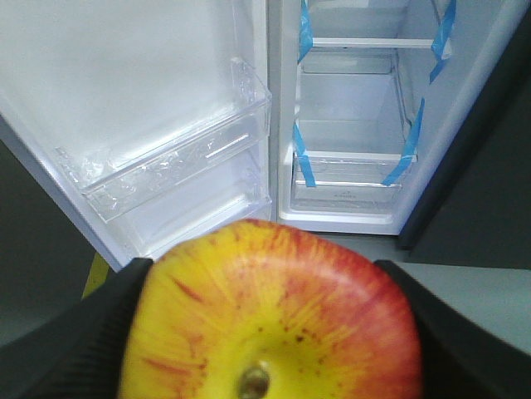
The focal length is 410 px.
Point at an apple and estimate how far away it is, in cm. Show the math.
Position in the image: (257, 309)
Edge pixels: (137, 309), (410, 309)
Size in pixels = 410 - 137 = 273 px
Actual size ≈ 6.0 cm
Distance = focal length · actual size / size in pixels = 410 · 6.0 / 273 = 9.0 cm
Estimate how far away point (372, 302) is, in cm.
8.7
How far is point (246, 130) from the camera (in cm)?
61.6
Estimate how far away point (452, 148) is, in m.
0.864
